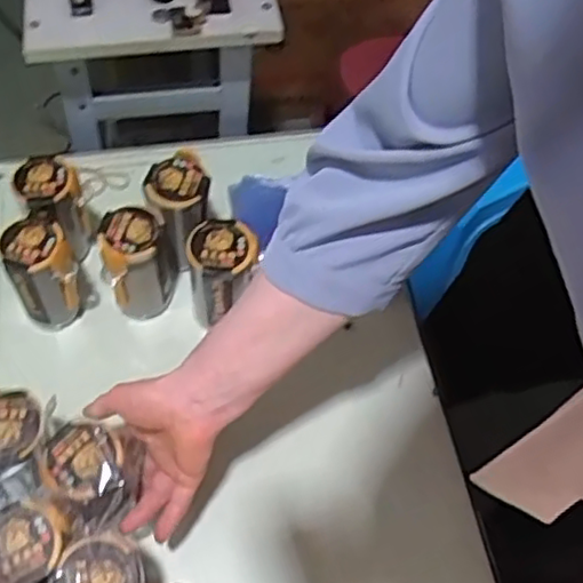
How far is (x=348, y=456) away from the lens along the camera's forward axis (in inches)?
29.51

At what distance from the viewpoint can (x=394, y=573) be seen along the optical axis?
2.304ft

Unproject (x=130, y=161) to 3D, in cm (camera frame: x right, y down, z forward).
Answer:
(-21.0, -16.9, 91.7)

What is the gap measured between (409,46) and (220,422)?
31.2cm

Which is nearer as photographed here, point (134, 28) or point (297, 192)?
point (297, 192)

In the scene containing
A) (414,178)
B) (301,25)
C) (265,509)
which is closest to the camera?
(414,178)

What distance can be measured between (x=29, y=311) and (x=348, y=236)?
430 millimetres

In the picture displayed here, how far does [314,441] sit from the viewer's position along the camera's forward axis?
0.750m

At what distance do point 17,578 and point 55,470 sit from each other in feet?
0.284

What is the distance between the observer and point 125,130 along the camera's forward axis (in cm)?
98.5

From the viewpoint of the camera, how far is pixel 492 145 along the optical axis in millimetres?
411

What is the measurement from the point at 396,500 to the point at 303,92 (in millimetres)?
1147

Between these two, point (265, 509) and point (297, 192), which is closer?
point (297, 192)

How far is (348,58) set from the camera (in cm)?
158.6

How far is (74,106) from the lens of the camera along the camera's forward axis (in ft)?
3.048

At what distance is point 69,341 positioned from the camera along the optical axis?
2.650 ft

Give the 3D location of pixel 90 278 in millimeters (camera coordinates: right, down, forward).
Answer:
(-239, -16, 833)

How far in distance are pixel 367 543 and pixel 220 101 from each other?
23.43 inches

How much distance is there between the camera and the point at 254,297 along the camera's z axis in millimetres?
523

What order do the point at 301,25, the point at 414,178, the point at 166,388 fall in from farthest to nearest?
the point at 301,25
the point at 166,388
the point at 414,178

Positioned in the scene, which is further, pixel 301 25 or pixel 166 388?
pixel 301 25

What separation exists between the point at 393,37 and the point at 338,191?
1191mm

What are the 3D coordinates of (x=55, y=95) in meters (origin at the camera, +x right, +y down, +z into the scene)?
(-0.595, -0.495, 1.747)
